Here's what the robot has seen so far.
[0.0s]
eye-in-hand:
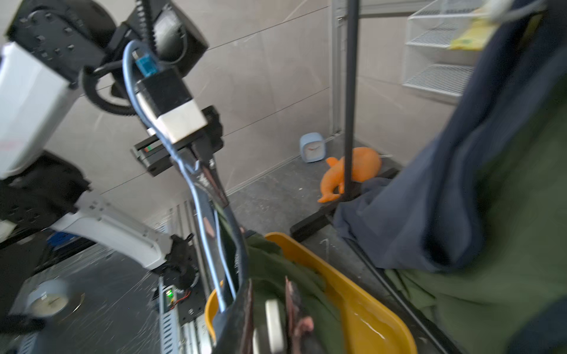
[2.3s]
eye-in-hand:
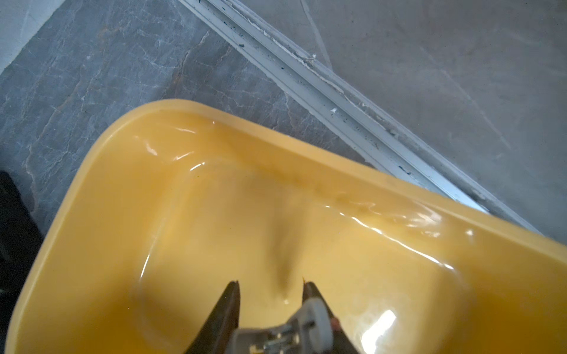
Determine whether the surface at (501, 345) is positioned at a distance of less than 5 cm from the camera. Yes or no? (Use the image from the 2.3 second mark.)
No

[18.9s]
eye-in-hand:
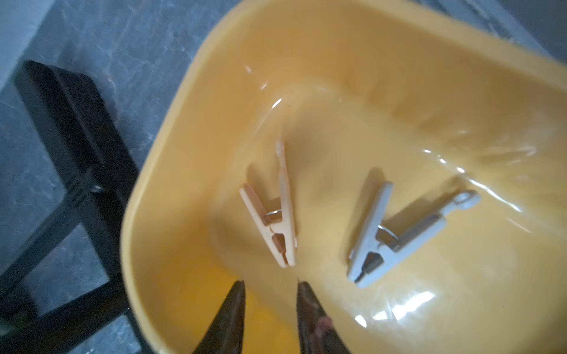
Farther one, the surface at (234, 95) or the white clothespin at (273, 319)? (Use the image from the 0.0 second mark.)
The surface at (234, 95), it's more distant.

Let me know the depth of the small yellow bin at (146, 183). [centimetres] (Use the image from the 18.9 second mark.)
Maybe 10.2 cm.

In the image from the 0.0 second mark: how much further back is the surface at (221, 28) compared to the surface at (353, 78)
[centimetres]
Estimated 18.6 cm.

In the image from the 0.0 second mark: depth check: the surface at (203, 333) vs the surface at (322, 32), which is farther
The surface at (322, 32) is farther.

